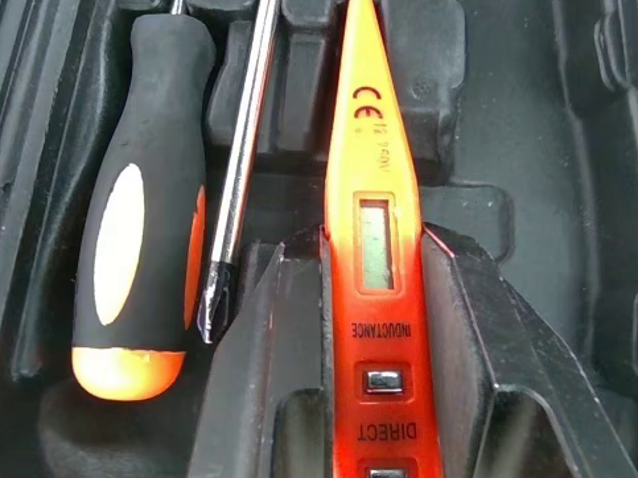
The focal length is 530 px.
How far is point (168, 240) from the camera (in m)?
0.104
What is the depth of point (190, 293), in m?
0.107
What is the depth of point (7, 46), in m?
0.112
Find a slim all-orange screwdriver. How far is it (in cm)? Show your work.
Location: (369, 268)
Edge pixels: (326, 232), (422, 229)
Apparent size = √((422 − 326)² + (232 − 229)²) = 96 px
Real size ≈ 1.6 cm
Distance from the camera = focal length × real size ÷ apparent size = 530 × 1.6 ÷ 96 = 8.8 cm
